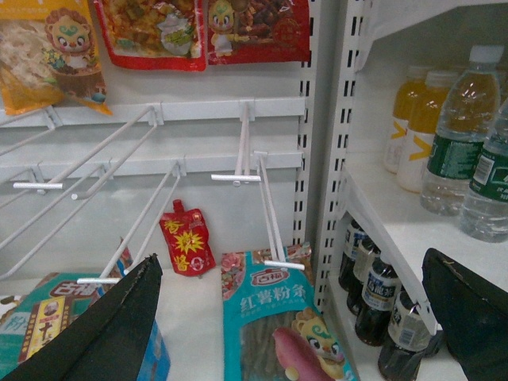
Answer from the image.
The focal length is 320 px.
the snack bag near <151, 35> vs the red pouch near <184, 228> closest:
the snack bag
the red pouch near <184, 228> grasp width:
8.9 cm
